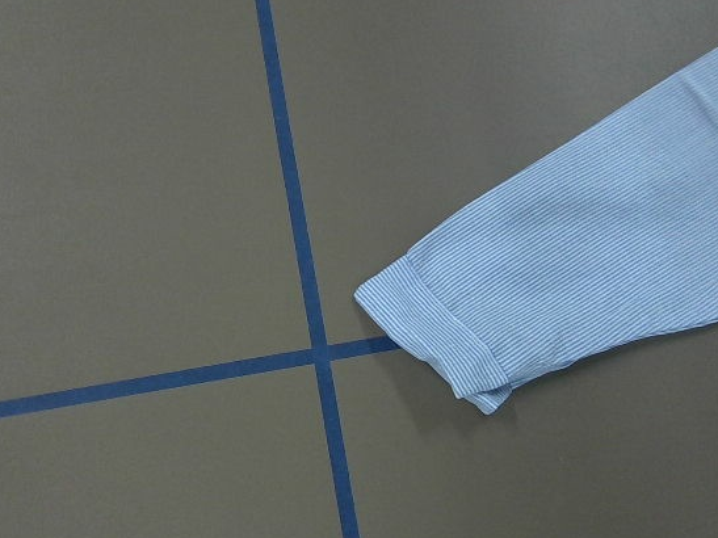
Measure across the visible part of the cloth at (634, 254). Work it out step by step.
Physical size ≈ 14.5 cm
Edges: (566, 145), (681, 329)
Size in the image = √((681 - 566)² + (329 - 145)²) = 217 px
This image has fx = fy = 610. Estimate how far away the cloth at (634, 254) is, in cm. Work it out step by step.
Depth = focal length · physical size / size in the image = 610 · 14.5 / 217 = 40.8 cm
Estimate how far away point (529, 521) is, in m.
0.376
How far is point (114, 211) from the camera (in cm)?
39.7
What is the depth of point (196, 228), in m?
0.398
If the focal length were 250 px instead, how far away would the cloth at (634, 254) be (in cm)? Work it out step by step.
Depth = focal length · physical size / size in the image = 250 · 14.5 / 217 = 16.7 cm
